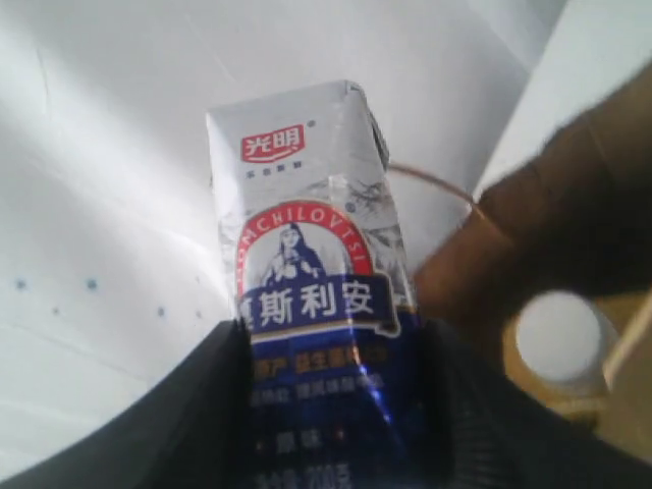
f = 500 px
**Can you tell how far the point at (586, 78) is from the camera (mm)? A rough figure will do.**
Around 648 mm.

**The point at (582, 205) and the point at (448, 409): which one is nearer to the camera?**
The point at (448, 409), by the look of it.

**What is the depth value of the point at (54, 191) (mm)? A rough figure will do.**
Depth: 462 mm.

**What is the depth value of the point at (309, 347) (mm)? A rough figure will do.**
104 mm.

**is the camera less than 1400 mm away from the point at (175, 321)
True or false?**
true

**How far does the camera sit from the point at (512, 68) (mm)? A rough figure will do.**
Somewhere near 793 mm.

